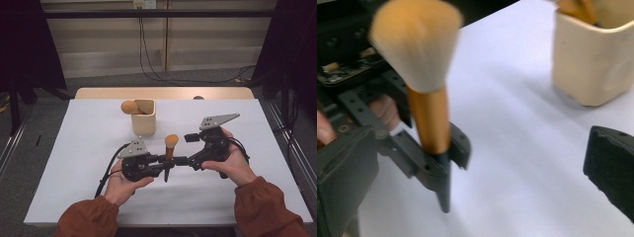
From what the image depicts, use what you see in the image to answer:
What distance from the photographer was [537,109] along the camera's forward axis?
0.300 meters

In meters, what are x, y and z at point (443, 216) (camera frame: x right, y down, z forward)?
(-0.035, 0.106, 0.229)

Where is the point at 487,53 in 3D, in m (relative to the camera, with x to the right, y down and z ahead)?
(0.023, -0.127, 0.416)

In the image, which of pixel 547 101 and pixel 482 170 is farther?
pixel 547 101

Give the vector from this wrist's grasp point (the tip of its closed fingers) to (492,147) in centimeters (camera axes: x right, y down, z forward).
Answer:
(2.1, 3.0, 16.1)

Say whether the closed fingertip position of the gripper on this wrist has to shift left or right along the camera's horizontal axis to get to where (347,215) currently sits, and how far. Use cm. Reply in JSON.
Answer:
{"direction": "left", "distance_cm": 4.1}

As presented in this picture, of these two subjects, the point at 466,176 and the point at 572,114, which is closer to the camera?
the point at 466,176

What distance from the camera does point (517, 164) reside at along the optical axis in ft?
0.829

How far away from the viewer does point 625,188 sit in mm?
74

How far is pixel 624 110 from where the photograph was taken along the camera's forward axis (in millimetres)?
271

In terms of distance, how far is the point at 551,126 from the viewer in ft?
0.909

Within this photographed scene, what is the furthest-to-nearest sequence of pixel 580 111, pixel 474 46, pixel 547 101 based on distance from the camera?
pixel 474 46 → pixel 547 101 → pixel 580 111

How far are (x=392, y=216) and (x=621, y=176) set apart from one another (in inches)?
9.35

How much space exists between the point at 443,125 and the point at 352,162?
0.051 m

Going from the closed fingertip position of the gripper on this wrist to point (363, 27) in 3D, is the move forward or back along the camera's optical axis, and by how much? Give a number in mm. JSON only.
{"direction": "forward", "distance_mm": 31}

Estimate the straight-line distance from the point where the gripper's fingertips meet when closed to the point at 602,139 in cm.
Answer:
5.5

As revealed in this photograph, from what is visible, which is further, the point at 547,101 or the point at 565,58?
the point at 547,101

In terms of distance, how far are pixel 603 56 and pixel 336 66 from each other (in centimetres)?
24.0

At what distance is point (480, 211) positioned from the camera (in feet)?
0.743

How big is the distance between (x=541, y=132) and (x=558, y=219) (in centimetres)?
10.4

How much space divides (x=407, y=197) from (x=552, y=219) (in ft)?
0.523

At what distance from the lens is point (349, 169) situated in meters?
0.065

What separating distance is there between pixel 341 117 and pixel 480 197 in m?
0.164

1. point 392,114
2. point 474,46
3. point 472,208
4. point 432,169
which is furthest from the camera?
point 474,46

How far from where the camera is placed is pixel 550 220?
0.684 feet

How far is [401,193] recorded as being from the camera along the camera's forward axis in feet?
0.841

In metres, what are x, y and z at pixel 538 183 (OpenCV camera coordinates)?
(0.067, 0.069, 0.234)
